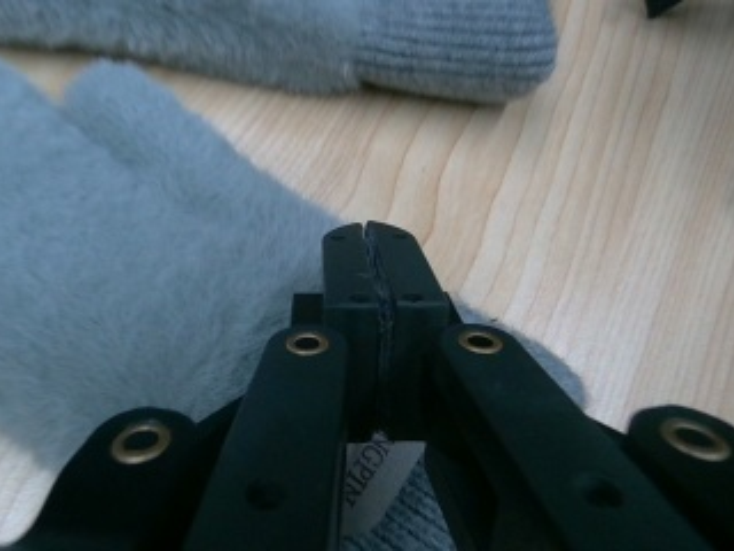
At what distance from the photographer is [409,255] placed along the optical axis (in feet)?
0.337

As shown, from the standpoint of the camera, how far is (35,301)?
0.381 ft

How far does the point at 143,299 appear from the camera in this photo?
123 millimetres

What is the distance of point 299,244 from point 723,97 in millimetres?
181

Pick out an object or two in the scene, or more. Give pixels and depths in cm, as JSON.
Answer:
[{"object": "fluffy mitten", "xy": [53, 262], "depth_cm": 12.3}]

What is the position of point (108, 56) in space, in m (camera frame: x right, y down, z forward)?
(-0.093, -0.079, 0.172)

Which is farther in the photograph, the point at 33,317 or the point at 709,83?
the point at 709,83

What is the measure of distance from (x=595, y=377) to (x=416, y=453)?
0.066 meters

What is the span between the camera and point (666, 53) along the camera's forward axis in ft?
0.692

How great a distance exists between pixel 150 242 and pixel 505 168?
0.117 m

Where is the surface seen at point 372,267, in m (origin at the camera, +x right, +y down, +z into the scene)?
(0.001, -0.002, 0.101)

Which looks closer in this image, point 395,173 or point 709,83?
point 395,173

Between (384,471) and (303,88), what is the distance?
13.2 centimetres

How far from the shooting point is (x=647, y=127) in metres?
0.191

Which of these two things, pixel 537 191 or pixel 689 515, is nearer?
pixel 689 515

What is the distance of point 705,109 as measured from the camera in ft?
0.653

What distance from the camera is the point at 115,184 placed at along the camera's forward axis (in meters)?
0.141

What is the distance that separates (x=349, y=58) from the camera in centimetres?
16.6
